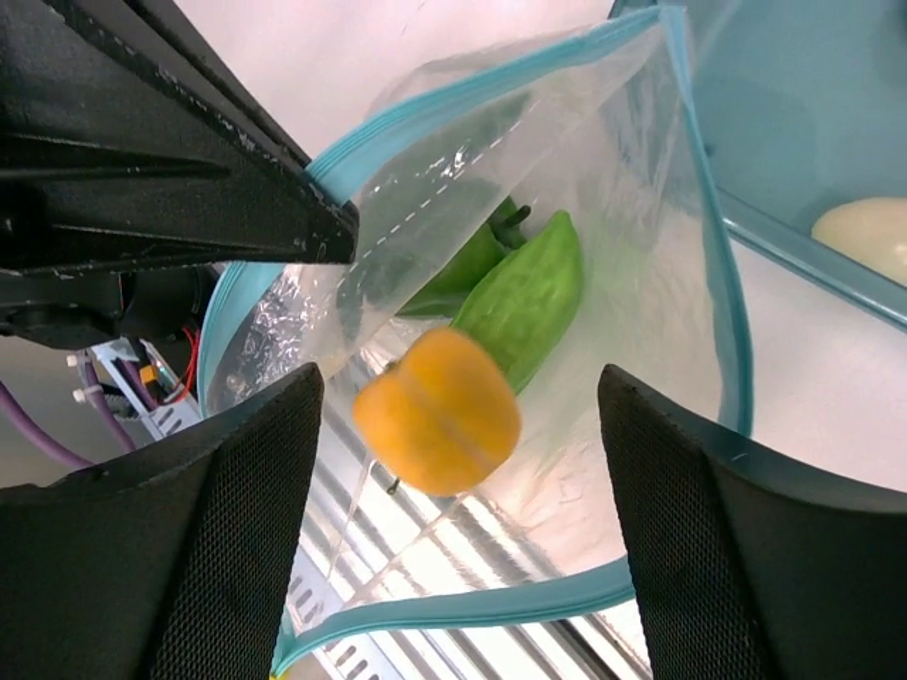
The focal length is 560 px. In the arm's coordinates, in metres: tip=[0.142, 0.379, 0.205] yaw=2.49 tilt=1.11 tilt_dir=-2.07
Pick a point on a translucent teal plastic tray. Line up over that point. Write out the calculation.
Translucent teal plastic tray: at (801, 78)
Spot straight below the gripper: (523, 423)
Gap right in the image ≈ 0.147 m
Gap up in the image ≈ 0.191 m
Image right, in the arm's axes = (cos(yaw), sin(yaw)) = (cos(2.49), sin(2.49)) = (-0.795, 0.606)
Image up, in the arm's axes = (-sin(yaw), cos(yaw)) = (-0.606, -0.795)
Move = gap right × image right + gap up × image up = 0.147 × (-0.795, 0.606) + 0.191 × (-0.606, -0.795) = (-0.233, -0.063) m
Goal = tip + move = (0.142, 0.379) + (-0.233, -0.063) = (-0.091, 0.316) m
Distance to move = √((-0.233)² + (-0.063)²) = 0.241 m
Lined up before the move (within 0.02 m)? 0.241 ≥ 0.02, so no
